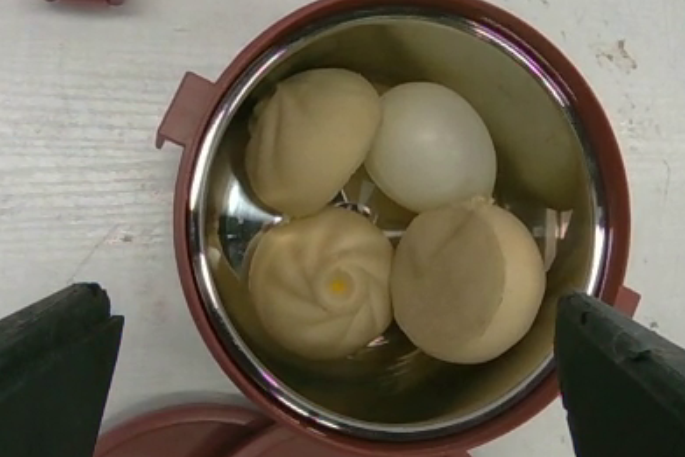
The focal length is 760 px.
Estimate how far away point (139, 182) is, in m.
0.302
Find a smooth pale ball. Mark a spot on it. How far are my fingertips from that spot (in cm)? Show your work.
Where the fingertips would meet: pixel (330, 302), depth ≈ 14.9 cm
Smooth pale ball: pixel (430, 161), depth ≈ 28.2 cm
Ahead = object depth − fingertip depth = 28.2 − 14.9 = 13.3 cm
Right of the fingertips ≈ 3.2 cm
Down from the fingertips ≈ -3.7 cm
Straight-line distance = √(ahead² + right² + down²) = √(13.3² + 3.2² + (-3.7)²) = 14.2 cm
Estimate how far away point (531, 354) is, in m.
0.253
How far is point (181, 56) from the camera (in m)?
0.307
